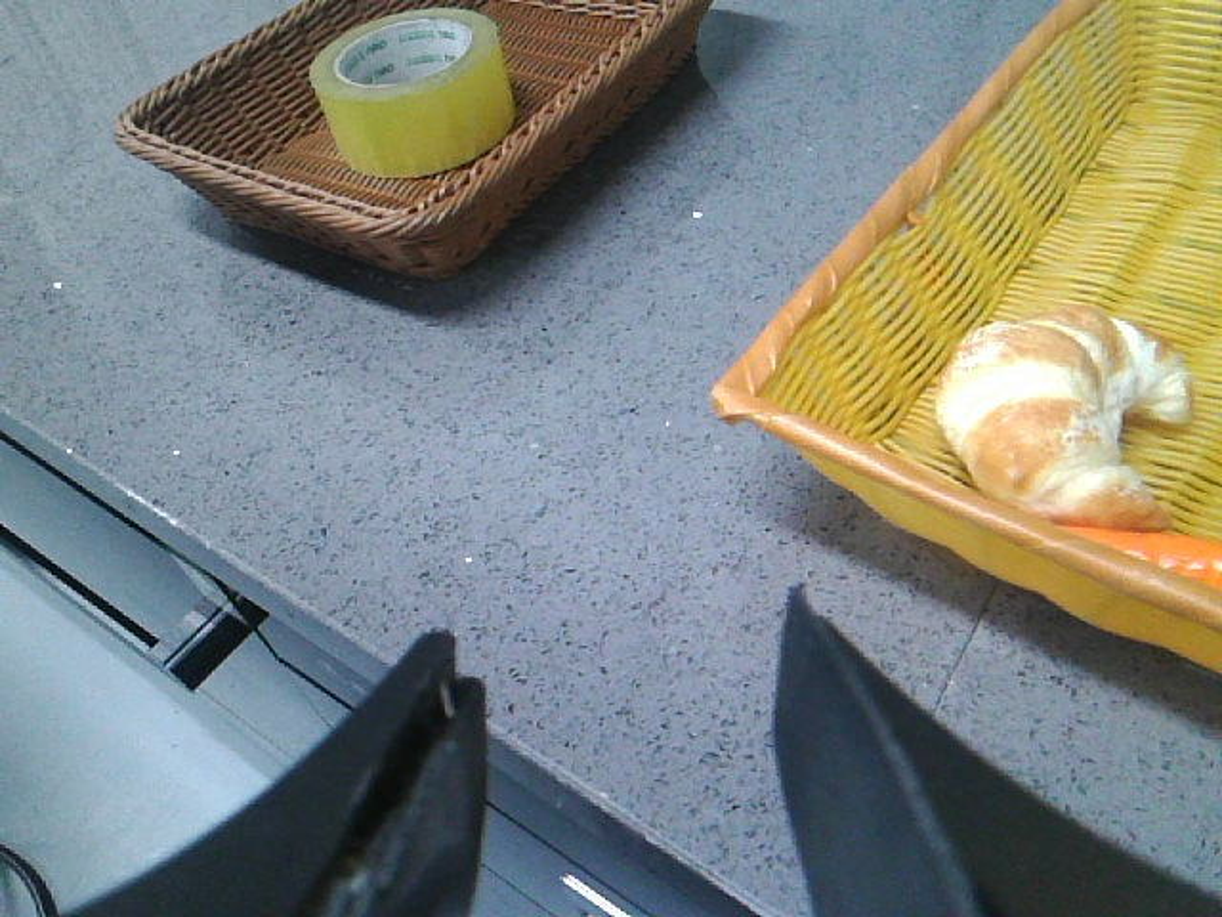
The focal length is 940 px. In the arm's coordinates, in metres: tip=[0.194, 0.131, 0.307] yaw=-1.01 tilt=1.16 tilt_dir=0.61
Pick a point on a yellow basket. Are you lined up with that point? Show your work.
Yellow basket: at (1072, 186)
Where the gripper would land, going straight down: below the picture
Gap right in the picture ≈ 0.208 m
Gap up in the picture ≈ 0.357 m
Picture right, in the arm's axes = (cos(yaw), sin(yaw)) = (cos(-1.01), sin(-1.01)) = (0.532, -0.847)
Picture up, in the arm's axes = (-sin(yaw), cos(yaw)) = (0.847, 0.532)
Move = gap right · picture right + gap up · picture up = 0.208 · (0.532, -0.847) + 0.357 · (0.847, 0.532) = (0.413, 0.014) m
Goal = tip + move = (0.194, 0.131) + (0.413, 0.014) = (0.607, 0.145) m
Length of the move = √(0.413² + 0.014²) = 0.413 m
Lined up (within 0.02 m)? 0.413 ≥ 0.02, so no
